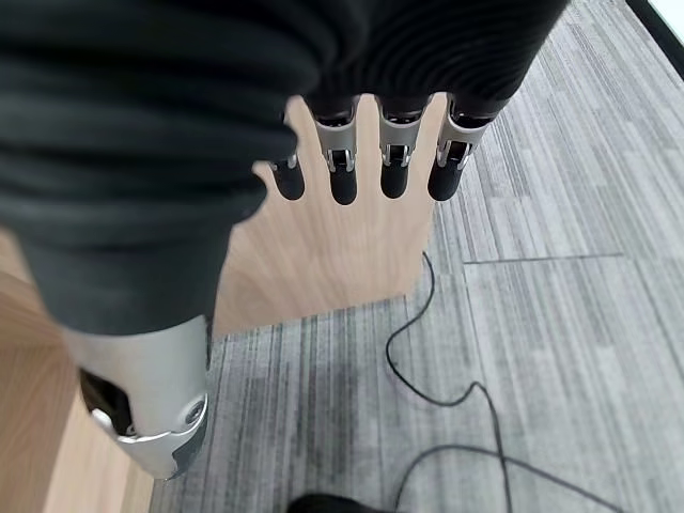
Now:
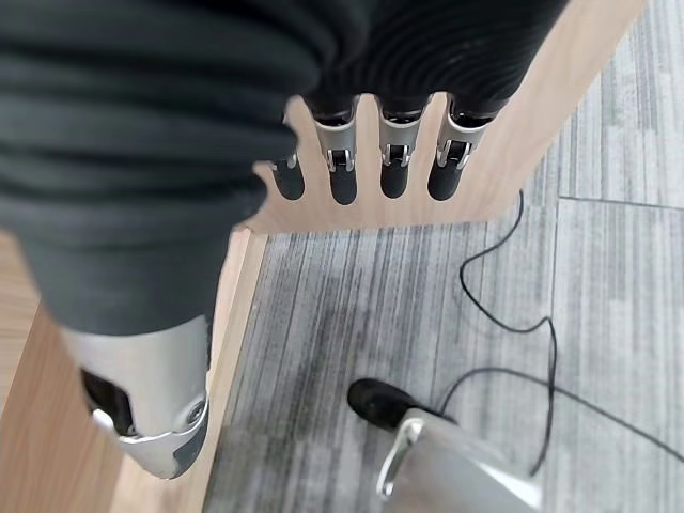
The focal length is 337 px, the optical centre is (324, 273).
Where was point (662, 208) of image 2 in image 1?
[553, 260]
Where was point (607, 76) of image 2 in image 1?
[478, 156]
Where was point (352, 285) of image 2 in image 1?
[279, 383]
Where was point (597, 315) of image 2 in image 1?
[525, 370]
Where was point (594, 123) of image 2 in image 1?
[476, 195]
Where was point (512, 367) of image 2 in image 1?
[458, 440]
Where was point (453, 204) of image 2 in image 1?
[363, 284]
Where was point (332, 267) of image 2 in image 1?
[256, 367]
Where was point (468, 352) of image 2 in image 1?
[412, 433]
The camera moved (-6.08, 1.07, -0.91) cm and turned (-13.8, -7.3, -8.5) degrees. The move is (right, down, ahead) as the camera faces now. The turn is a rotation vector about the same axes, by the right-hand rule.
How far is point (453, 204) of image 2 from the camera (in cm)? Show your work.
In image 1: (363, 284)
Lens distortion: small
Corrected for the turn = (363, 284) rotated by (13.8, 7.3, 8.5) degrees = (413, 211)
Disparity in x = 413 - 453 = -40 px
Pixels from centre = 413 - 324 = 89 px
Depth = (focal length × move right - pixels from centre × move ahead) / disparity = (337 × (-6.08) - 89 × (-0.91)) / (-40) = (-2048.96 - (-80.99)) / (-40) = -1967.97 / (-40) = 49.2 cm
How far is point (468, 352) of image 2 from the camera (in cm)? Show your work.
In image 1: (412, 433)
Lens distortion: small
Corrected for the turn = (412, 433) rotated by (13.8, 7.3, 8.5) degrees = (432, 360)
Disparity in x = 432 - 468 = -36 px
Pixels from centre = 432 - 324 = 108 px
Depth = (focal length × move right - pixels from centre × move ahead) / disparity = (337 × (-6.08) - 108 × (-0.91)) / (-36) = (-2048.96 - (-98.28)) / (-36) = -1950.68 / (-36) = 54.2 cm
